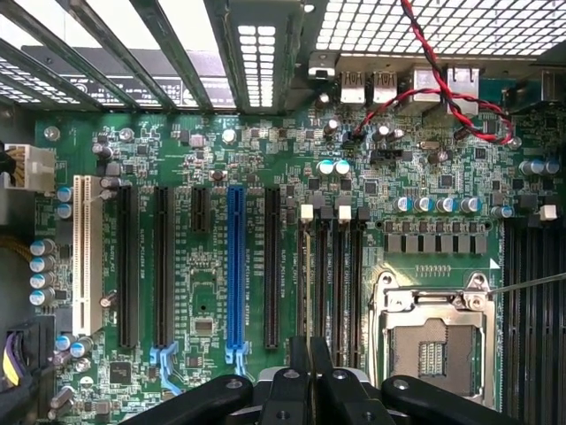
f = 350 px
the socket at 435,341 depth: 206 mm
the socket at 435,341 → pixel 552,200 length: 112 mm
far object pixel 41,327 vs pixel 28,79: Pixel 41,327
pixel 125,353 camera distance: 200 mm
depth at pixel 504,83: 198 mm
